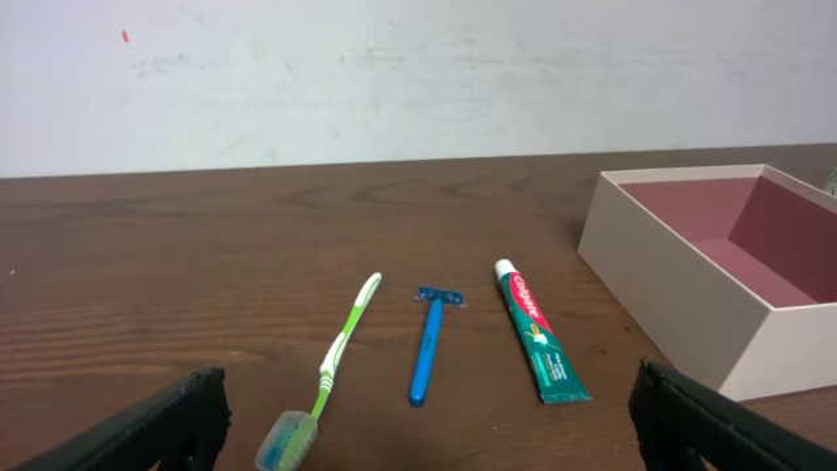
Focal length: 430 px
1. In this wrist-camera shot, is the green toothbrush at [292, 436] to the right or the left of the blue razor at [440, 296]?
left
2. If the robot picked up the green toothbrush at [292, 436], which way would it have to carry it in the image to reach the blue razor at [440, 296], down or up?
up
3. Moving the green toothbrush at [292, 436] so it sits at the blue razor at [440, 296]: farther from the camera, or closer to the camera?
farther
